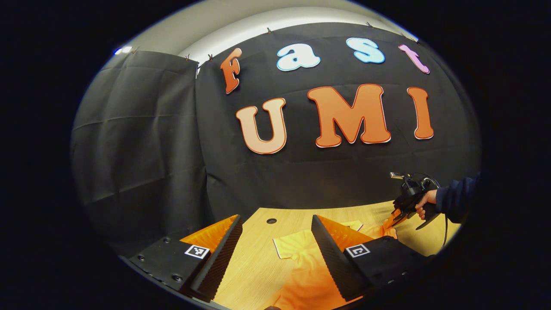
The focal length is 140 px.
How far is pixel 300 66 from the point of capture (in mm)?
561

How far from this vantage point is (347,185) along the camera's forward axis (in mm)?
621

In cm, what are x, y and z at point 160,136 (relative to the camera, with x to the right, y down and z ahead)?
(-75.7, -16.5, 66.0)

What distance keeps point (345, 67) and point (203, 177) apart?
117.1 cm

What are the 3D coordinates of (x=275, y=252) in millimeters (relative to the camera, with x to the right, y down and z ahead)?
(-1, 415, 418)

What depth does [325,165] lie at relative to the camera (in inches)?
25.45

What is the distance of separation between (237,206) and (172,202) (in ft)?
1.52

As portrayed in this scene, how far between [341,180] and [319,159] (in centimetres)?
16.3

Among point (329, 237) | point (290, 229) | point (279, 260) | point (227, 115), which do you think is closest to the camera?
point (329, 237)

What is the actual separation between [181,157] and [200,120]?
0.35m

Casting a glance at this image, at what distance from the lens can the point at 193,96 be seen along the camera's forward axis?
87.8 centimetres

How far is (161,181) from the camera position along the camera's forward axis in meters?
0.63

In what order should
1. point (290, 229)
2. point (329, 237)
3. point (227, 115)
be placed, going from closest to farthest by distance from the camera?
point (329, 237), point (290, 229), point (227, 115)

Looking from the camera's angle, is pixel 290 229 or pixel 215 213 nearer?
pixel 290 229

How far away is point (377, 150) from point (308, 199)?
0.47m

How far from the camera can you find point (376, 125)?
0.49m

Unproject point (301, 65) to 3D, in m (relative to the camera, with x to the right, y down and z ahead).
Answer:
(0.134, -0.548, 0.556)

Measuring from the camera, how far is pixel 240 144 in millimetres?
832

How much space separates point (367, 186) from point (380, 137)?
0.28 metres

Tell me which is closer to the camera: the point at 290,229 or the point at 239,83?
the point at 290,229

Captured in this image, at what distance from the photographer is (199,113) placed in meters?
0.89

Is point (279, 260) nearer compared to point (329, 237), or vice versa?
point (329, 237)

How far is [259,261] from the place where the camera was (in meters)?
0.37
